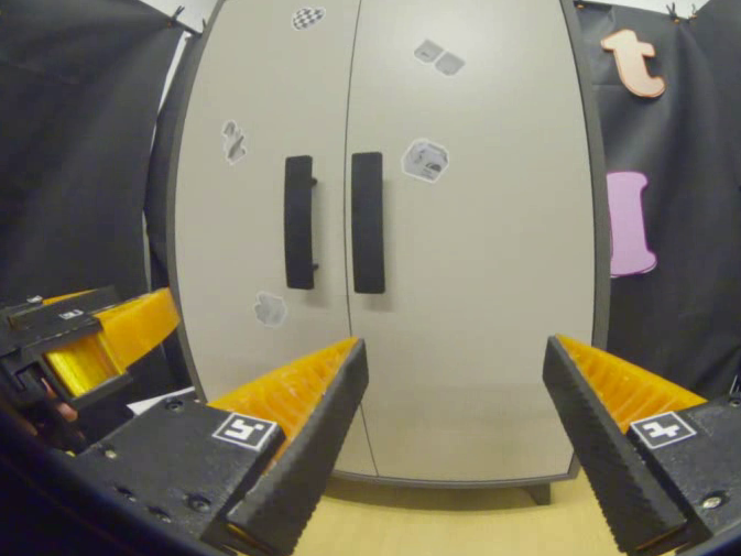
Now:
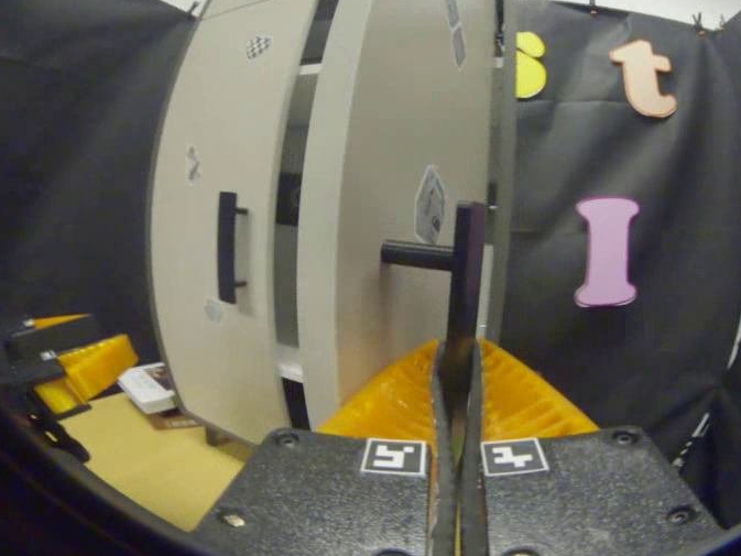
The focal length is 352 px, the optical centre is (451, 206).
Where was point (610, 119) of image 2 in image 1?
[610, 101]
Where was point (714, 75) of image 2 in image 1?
[692, 57]
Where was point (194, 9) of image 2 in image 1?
[182, 11]
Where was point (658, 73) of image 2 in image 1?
[645, 58]
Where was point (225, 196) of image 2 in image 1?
[294, 162]
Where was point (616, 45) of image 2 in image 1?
[604, 35]
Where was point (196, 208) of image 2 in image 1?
[243, 189]
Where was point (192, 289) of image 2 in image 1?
[235, 289]
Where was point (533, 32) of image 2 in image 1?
hidden
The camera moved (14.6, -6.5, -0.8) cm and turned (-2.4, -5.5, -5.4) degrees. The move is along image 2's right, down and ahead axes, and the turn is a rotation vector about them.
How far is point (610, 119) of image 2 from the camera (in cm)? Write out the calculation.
Same point in image 1: (610, 101)
Lens distortion: too large to triangulate
Depth by eye ≈ 82.5 cm
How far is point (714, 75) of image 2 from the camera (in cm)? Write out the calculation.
Same point in image 1: (692, 57)
Lens distortion: too large to triangulate
Depth by eye ≈ 78.9 cm
